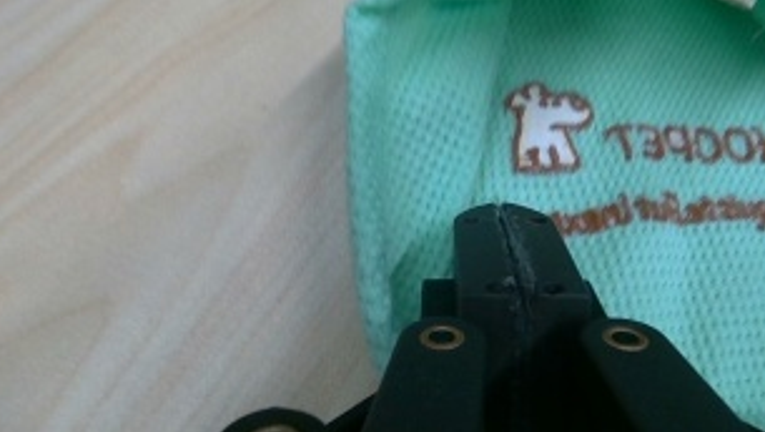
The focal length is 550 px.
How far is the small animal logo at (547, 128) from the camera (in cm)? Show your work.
Real size ≈ 1.4 cm
Opposite edges: (517, 128), (585, 128)
Size in pixels = 585 - 517 = 68 px
Depth = focal length * real size / size in pixels = 550 * 1.4 / 68 = 11.3 cm
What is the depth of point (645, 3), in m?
0.134
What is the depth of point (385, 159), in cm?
10.3
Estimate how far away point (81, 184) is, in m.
0.118
